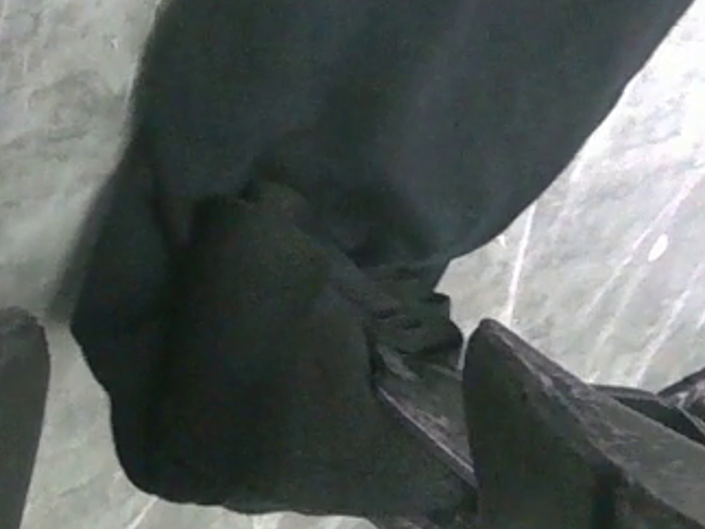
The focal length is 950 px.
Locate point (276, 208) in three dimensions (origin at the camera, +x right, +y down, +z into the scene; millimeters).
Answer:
(-13, -10, 161)

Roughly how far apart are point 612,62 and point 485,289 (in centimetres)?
6.6

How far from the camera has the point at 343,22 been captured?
0.163 m

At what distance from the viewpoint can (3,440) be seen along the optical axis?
0.126m

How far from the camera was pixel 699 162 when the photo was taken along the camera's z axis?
0.320 metres

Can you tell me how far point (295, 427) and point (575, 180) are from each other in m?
0.135

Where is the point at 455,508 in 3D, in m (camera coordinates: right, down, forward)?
(0.018, 0.044, 0.173)

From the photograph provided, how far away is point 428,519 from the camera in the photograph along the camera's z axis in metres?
0.174

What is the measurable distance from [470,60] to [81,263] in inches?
3.50

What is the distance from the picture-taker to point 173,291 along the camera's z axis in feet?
0.521

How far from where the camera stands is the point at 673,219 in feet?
1.068

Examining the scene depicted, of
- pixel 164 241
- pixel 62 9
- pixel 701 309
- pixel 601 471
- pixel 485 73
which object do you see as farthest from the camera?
pixel 701 309

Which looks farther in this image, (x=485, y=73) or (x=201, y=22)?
(x=485, y=73)

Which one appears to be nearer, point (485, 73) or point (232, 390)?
point (232, 390)

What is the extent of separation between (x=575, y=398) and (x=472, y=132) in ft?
0.342

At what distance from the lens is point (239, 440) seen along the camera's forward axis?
159 mm

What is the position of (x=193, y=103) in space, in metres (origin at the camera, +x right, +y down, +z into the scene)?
(-0.025, -0.025, 0.145)

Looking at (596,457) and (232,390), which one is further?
(232,390)

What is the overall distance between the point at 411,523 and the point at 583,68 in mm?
111

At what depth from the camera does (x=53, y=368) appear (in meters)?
0.156

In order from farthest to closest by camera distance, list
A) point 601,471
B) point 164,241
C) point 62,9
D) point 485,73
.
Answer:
point 485,73 → point 164,241 → point 62,9 → point 601,471

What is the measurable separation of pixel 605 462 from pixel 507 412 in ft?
0.102

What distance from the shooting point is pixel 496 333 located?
0.137 m
